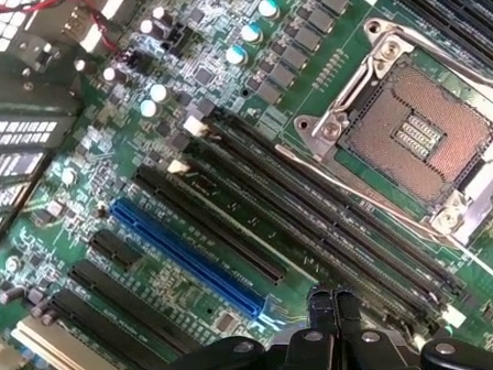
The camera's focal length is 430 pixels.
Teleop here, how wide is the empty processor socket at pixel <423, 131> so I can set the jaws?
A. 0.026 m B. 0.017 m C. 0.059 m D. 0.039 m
C.
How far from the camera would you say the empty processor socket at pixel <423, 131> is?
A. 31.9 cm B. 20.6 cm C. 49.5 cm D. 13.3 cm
B.
